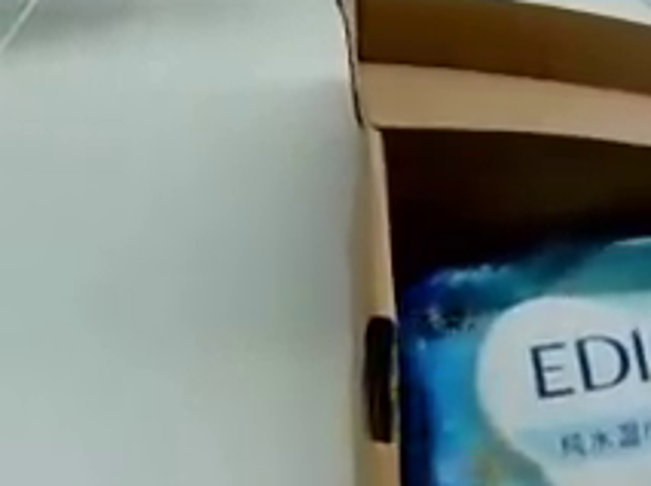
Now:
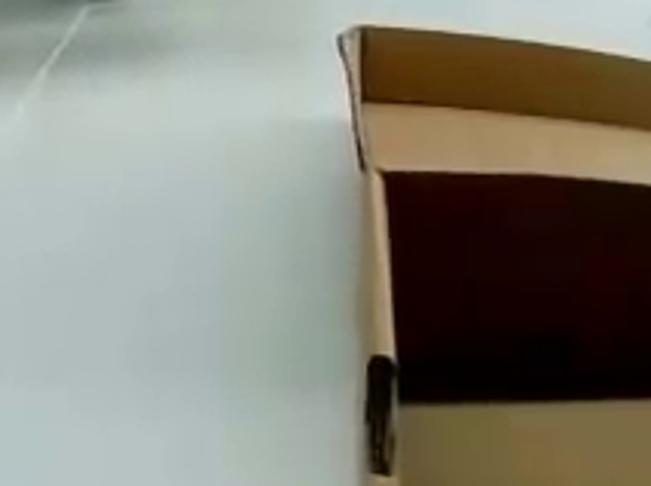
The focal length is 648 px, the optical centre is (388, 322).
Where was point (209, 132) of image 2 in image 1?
[172, 100]
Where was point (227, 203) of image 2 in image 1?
[188, 173]
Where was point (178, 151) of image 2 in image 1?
[140, 120]
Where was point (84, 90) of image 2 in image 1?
[48, 59]
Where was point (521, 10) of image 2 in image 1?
out of view
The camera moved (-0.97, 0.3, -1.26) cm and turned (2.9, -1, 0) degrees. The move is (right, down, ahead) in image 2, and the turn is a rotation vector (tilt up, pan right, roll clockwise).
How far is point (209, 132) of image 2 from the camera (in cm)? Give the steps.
Same point in image 1: (172, 100)
Lens distortion: too large to triangulate
Depth ~ 32.3 cm
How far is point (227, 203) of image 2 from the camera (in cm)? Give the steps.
Same point in image 1: (188, 173)
Lens distortion: too large to triangulate
Depth ~ 29.2 cm
